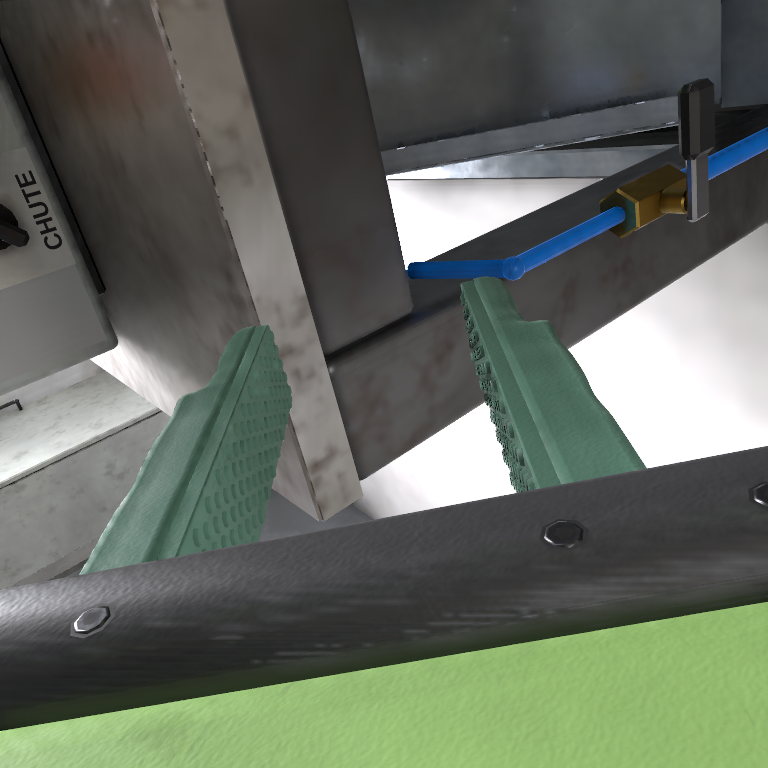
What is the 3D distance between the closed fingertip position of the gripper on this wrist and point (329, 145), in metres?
0.173

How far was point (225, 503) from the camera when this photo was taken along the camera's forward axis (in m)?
0.122

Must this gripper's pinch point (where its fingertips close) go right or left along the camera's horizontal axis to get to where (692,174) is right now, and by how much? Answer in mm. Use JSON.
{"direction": "right", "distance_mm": 173}

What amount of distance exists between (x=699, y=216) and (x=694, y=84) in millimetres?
71

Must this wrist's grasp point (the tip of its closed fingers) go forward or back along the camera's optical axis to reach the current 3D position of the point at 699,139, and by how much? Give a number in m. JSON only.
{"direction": "forward", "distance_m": 0.175}

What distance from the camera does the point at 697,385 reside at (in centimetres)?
112.9

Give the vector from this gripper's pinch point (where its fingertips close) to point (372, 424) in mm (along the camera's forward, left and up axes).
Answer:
(190, 3, -34)

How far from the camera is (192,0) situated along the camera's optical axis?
262mm

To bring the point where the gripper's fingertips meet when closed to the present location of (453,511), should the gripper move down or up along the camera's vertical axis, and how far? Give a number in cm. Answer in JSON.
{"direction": "down", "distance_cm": 2.5}

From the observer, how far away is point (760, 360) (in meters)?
1.023

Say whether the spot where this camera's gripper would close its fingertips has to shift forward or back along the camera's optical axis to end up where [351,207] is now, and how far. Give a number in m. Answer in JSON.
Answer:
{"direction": "forward", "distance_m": 0.153}

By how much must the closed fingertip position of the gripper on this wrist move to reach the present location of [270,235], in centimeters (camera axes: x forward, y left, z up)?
(11.9, 4.8, 5.6)

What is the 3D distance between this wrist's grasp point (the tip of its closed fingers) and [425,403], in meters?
0.215

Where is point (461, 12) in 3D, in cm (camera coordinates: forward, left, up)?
(73.1, -8.4, 40.3)

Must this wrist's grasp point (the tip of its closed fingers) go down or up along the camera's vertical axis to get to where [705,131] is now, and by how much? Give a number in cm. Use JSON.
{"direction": "up", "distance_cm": 12.4}

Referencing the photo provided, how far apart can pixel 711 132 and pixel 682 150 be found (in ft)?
0.059

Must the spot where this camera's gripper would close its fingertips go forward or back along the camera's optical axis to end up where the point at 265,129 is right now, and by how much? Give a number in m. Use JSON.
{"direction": "forward", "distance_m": 0.116}

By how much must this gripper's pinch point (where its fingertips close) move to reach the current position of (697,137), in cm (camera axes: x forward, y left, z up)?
(17.5, -17.1, 12.1)

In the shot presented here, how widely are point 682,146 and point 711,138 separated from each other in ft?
0.056

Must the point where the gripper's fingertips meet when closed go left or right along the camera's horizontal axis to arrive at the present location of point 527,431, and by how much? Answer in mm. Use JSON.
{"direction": "right", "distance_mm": 26}
